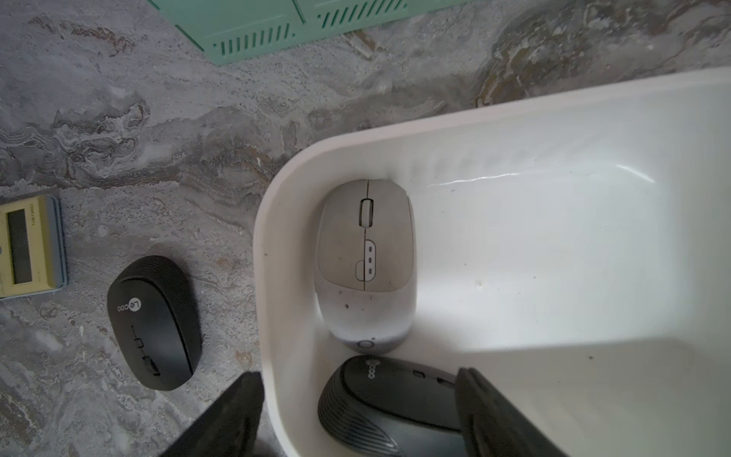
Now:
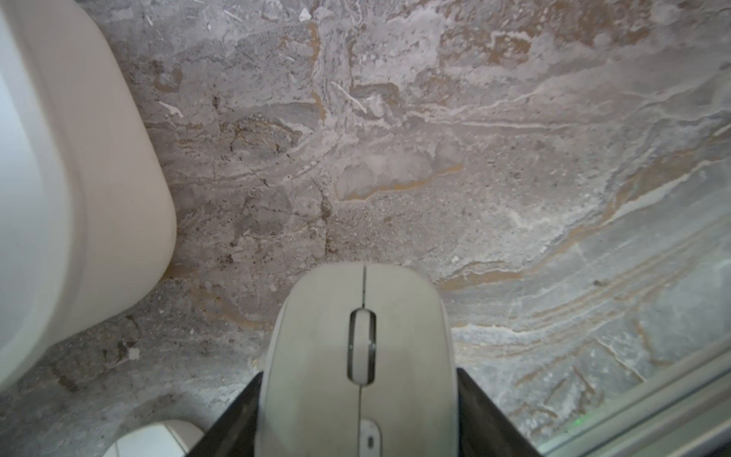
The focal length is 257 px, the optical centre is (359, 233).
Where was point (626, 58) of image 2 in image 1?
out of view
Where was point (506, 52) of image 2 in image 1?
out of view
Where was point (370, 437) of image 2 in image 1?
moved
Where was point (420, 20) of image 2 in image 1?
out of view
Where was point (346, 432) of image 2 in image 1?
moved
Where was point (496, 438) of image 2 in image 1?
on the gripper
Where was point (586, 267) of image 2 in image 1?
out of view
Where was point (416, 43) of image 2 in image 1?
out of view
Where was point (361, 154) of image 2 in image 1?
out of view
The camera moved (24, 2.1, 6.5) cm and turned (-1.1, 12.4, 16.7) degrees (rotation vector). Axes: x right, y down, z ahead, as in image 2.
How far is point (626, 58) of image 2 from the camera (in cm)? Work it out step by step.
In image 1: out of view, so can't triangulate
Depth by eye ~ 14.0 cm
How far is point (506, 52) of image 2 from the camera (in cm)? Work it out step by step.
In image 1: out of view, so can't triangulate
Depth by eye ~ 13.6 cm
